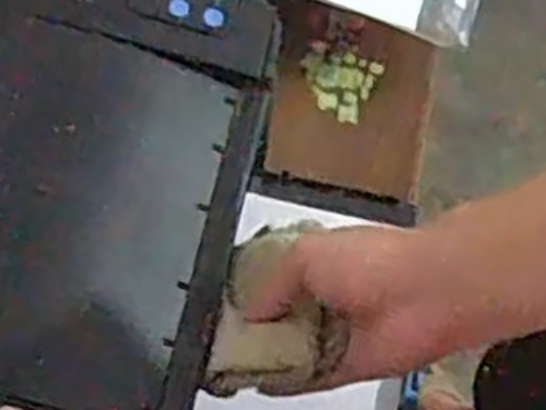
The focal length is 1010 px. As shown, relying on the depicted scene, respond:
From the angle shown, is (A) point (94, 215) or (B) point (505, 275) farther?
(A) point (94, 215)

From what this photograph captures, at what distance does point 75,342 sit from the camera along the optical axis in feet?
1.772

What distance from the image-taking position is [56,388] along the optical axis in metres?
0.528

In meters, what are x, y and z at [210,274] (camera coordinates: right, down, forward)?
(-0.035, 0.039, 0.571)

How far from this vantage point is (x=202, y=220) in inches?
22.92

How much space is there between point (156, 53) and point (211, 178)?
0.084 meters

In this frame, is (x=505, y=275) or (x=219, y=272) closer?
(x=505, y=275)

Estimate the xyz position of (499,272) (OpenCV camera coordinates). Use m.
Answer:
(0.101, 0.031, 0.465)

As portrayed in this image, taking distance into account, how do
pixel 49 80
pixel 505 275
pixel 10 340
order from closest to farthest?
pixel 505 275 → pixel 10 340 → pixel 49 80

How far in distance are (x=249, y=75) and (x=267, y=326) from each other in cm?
16.0

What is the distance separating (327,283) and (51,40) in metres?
0.224

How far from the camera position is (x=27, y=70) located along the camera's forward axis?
1.930 feet

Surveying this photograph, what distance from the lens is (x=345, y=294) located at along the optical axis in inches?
20.04

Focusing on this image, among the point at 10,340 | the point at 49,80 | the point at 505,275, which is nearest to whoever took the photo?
the point at 505,275

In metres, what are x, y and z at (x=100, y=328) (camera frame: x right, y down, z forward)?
(-0.094, 0.067, 0.546)

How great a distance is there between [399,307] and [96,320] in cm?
16.6

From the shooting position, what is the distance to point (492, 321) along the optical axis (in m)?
0.473

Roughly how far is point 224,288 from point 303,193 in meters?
0.185

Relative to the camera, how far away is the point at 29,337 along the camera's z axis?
536 millimetres

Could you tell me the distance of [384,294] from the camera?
496 mm

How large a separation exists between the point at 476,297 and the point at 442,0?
0.350 metres

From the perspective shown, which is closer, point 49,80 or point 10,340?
point 10,340

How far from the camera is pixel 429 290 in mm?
485
